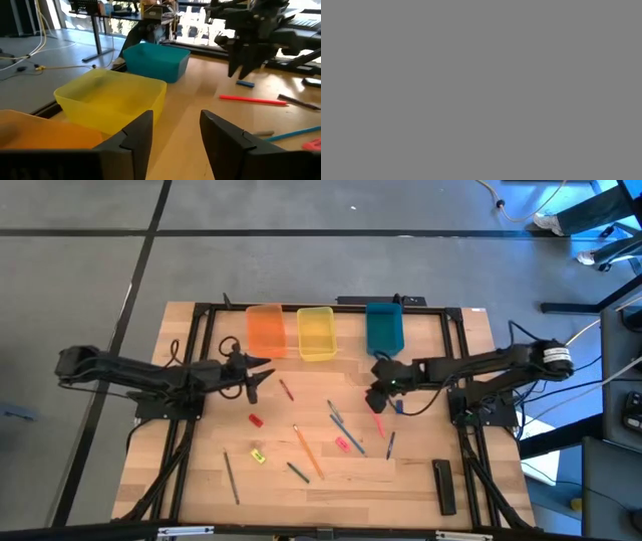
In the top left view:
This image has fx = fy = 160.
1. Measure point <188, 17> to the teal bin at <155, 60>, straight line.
About 3.03 meters.
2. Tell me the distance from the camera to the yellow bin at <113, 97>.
About 0.40 meters.
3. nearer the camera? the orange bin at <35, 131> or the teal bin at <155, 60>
The orange bin.
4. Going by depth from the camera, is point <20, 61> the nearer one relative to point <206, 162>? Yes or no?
No.
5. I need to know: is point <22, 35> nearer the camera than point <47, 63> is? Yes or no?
No.
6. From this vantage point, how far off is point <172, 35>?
About 2.38 meters.
